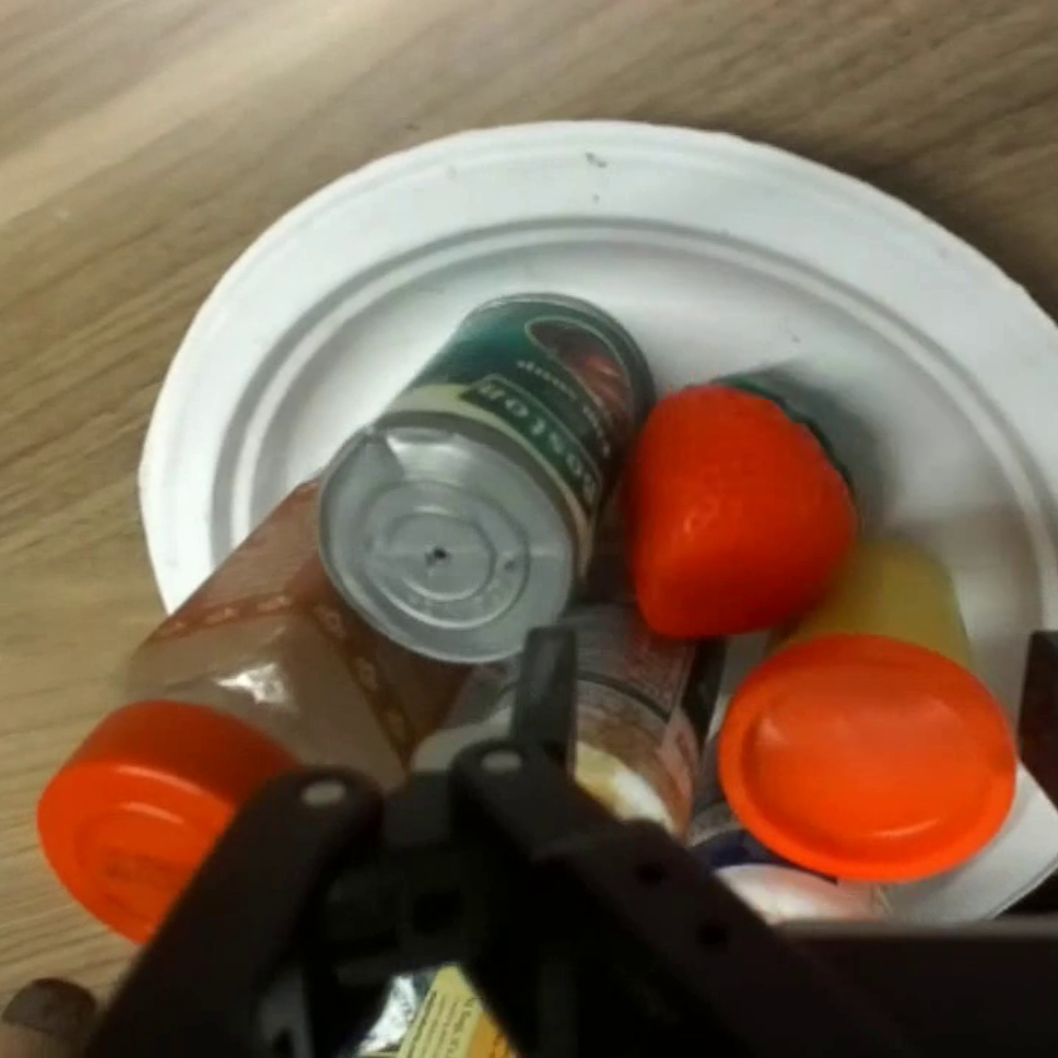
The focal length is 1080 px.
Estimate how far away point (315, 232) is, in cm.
20.0
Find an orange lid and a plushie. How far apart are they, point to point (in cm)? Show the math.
Orange lid: at (875, 757), depth ≈ 18.5 cm
Plushie: at (741, 515), depth ≈ 17.9 cm
Gap in the image plane ≈ 4.8 cm
Depth gap = 18.5 − 17.9 = 0.6 cm
Total distance = √(gap in the image plane² + depth gap²) = √(4.8² + 0.6²) = 4.8 cm
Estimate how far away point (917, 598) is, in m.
0.200
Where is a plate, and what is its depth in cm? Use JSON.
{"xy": [603, 172], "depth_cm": 18.0}
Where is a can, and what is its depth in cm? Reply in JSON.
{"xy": [448, 545], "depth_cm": 16.8}
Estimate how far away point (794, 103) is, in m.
0.189
